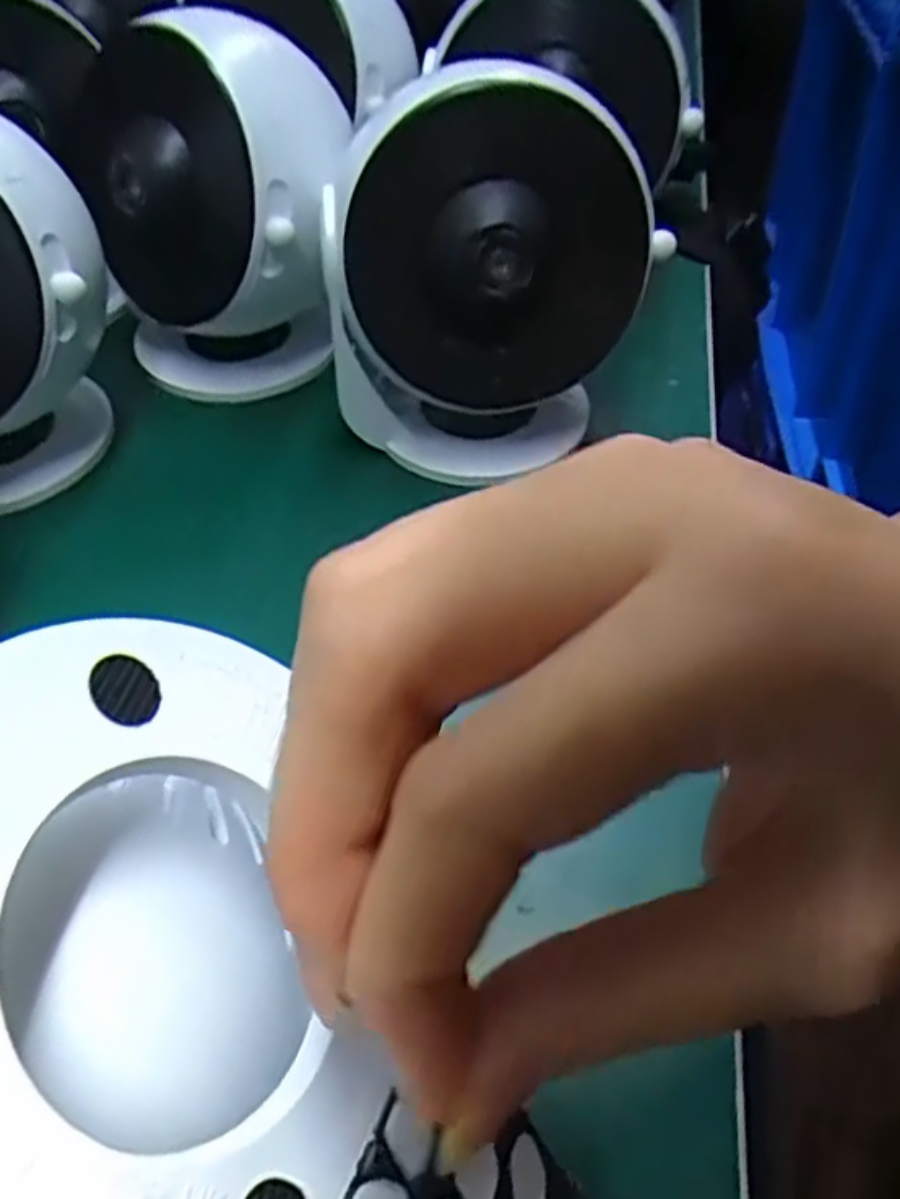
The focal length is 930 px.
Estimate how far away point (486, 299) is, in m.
0.285
